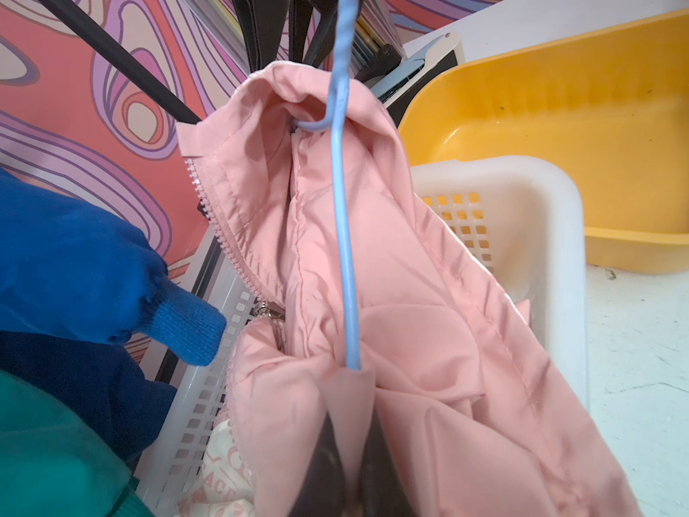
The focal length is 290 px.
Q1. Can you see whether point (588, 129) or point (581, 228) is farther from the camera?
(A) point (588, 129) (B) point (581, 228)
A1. A

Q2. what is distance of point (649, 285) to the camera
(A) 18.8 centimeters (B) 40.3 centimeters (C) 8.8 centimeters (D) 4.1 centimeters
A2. A

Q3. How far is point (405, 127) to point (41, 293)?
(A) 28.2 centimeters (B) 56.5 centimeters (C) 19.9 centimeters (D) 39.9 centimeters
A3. A

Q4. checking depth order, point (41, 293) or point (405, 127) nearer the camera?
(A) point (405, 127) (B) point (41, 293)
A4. B

